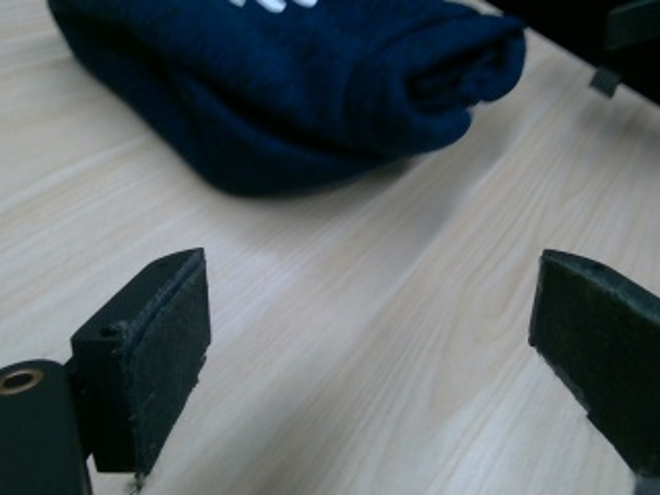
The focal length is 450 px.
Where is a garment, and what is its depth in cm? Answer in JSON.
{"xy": [308, 85], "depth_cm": 16.7}
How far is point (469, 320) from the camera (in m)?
0.179
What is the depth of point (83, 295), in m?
0.142
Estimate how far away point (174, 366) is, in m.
0.077
